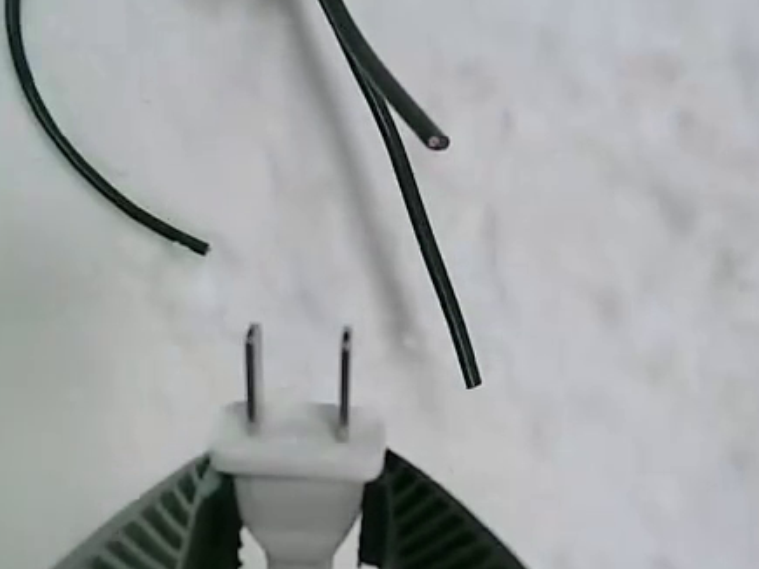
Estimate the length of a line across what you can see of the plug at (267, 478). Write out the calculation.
Actual size ≈ 2.4 cm
Edge pixels: (212, 460), (359, 508)
Size in pixels = √((359 − 212)² + (508 − 460)²) = 155 px
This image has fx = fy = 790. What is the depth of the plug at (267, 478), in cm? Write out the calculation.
Depth = focal length × actual size / size in pixels = 790 × 2.4 / 155 = 12.2 cm
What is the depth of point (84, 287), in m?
0.249
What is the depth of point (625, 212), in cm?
22.8
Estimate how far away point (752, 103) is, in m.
0.218
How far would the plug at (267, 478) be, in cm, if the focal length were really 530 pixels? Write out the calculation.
Depth = focal length × actual size / size in pixels = 530 × 2.4 / 155 = 8.2 cm
